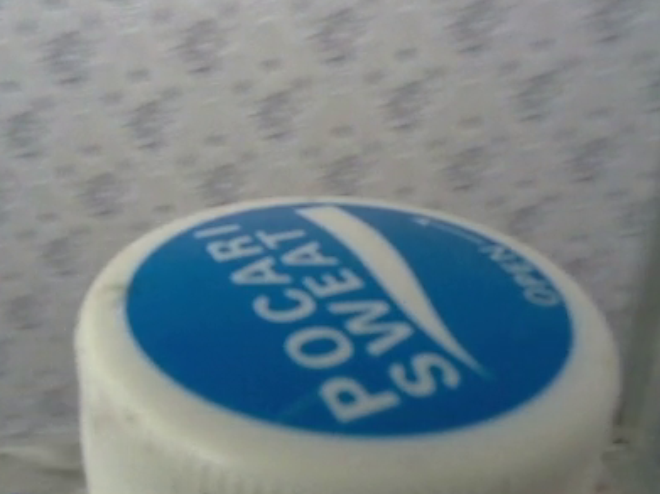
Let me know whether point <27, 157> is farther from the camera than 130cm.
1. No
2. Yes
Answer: 1
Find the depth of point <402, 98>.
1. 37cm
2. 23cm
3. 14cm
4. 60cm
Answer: 4
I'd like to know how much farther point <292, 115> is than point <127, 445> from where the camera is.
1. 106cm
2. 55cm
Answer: 2
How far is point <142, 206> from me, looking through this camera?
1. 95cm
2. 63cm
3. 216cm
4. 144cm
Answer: 2
